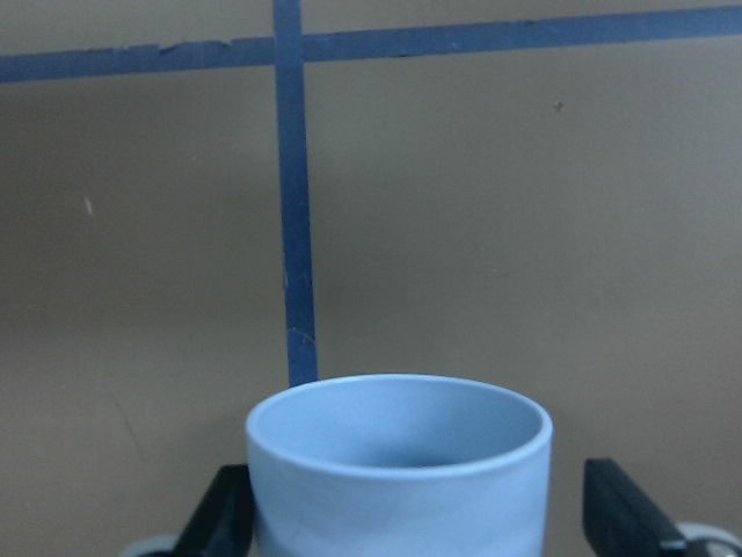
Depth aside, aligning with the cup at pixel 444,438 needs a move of 1.0cm to the right and 0.7cm up.
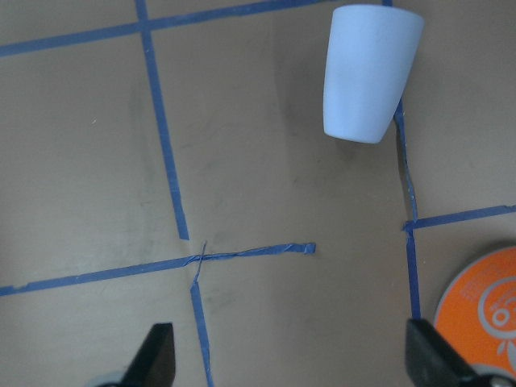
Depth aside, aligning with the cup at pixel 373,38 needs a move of 7.9cm to the right and 16.9cm up.
